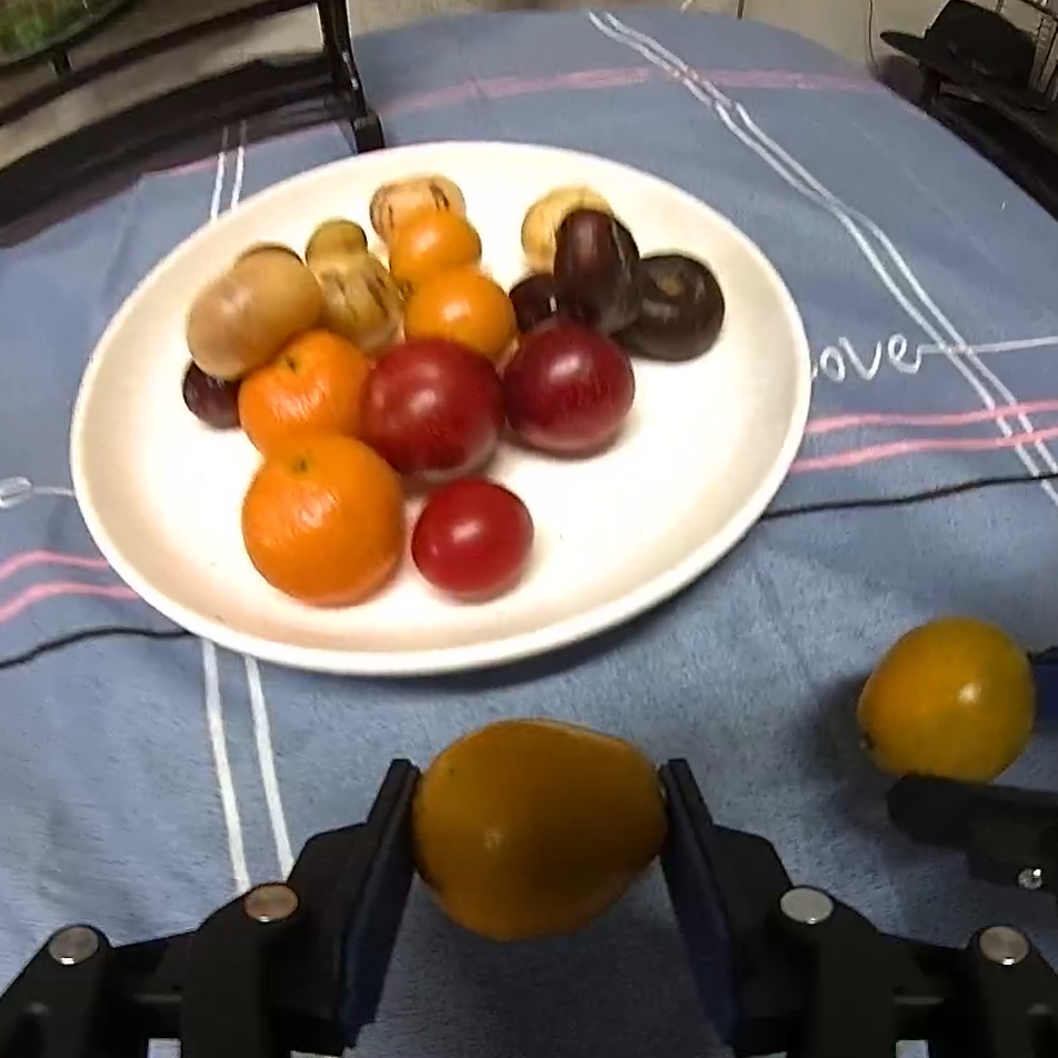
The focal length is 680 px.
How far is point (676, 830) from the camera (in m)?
0.100
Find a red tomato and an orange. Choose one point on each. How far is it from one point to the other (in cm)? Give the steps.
Red tomato: at (470, 535), depth ≈ 16.9 cm
Orange: at (322, 515), depth ≈ 16.2 cm
Gap in the image plane ≈ 3.7 cm
Depth gap = 16.9 - 16.2 = 0.7 cm
Straight-line distance = √(gap in the image plane² + depth gap²) = √(3.7² + 0.7²) = 3.8 cm
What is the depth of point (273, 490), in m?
0.163
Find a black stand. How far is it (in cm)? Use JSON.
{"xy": [286, 93], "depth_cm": 32.2}
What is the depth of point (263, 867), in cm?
16.1
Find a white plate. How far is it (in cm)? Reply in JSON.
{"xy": [637, 519], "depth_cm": 20.0}
